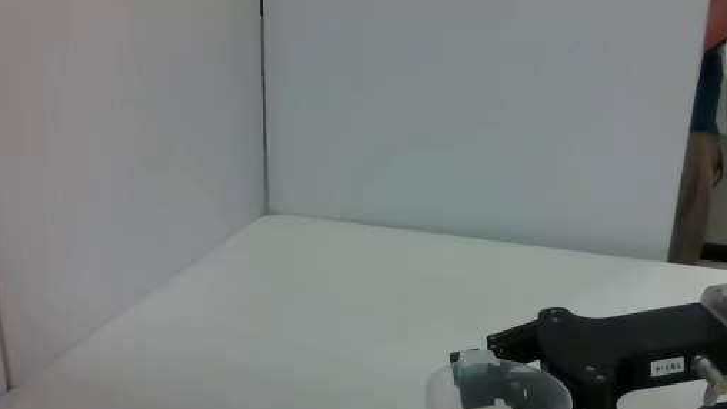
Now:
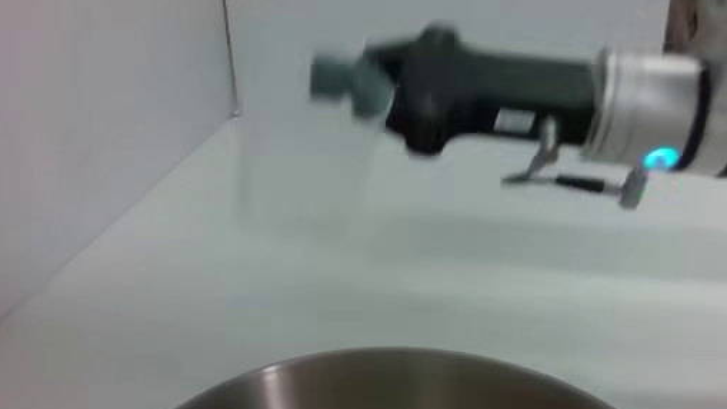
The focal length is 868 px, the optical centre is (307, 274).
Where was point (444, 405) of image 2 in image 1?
out of view
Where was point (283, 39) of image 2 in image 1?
[315, 148]
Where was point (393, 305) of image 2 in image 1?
[400, 398]
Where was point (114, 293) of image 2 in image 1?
[132, 367]
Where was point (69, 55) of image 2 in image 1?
[115, 142]
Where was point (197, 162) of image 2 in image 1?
[223, 254]
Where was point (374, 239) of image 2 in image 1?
[387, 337]
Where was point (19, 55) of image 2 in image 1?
[70, 136]
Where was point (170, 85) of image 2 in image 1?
[205, 180]
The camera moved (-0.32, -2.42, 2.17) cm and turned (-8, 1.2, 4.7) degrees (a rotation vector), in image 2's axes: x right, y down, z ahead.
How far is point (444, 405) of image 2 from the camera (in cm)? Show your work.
Match in image 1: out of view, so can't triangulate
Depth by eye ≈ 37.9 cm
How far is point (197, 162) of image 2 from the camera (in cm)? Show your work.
Match in image 1: (223, 254)
Lens distortion: small
Without the rotation = (223, 254) rotated by (8, -1.2, -4.7) degrees = (197, 139)
Shift in y = 139 − 162 = -23 px
Pixels from centre = 139 − 274 = -135 px
Depth = (focal length × move down − pixels from centre × move ahead) ÷ shift = (868 × (-2.42) − (-135) × 2.17) ÷ (-23) = (-2100.56 − (-292.95)) ÷ (-23) = -1807.61 ÷ (-23) = 78.6 cm
